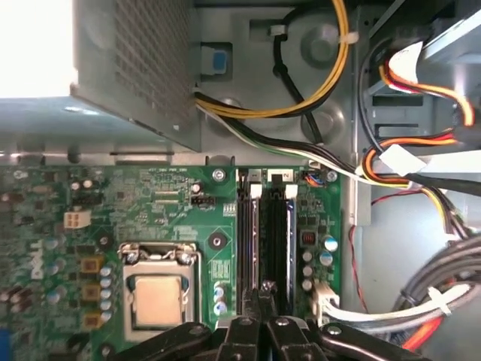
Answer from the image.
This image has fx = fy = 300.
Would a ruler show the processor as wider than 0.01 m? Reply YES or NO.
YES

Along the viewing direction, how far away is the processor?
0.191 m

